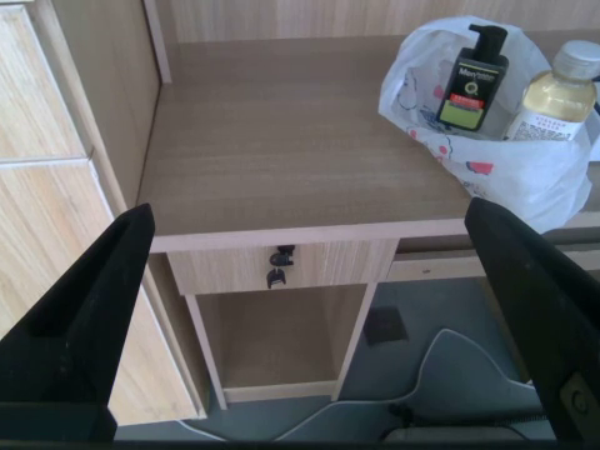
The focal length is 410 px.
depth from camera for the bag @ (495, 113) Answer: 605 mm.
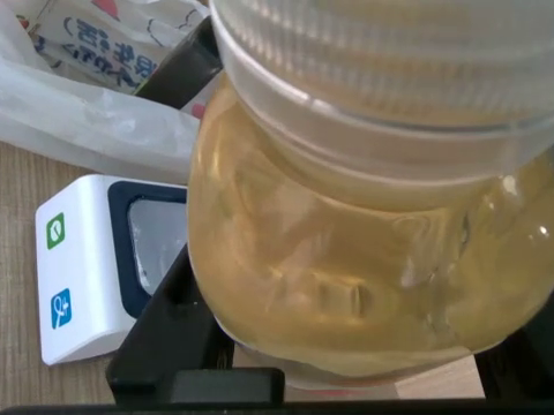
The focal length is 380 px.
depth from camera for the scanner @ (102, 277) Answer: 203 mm.
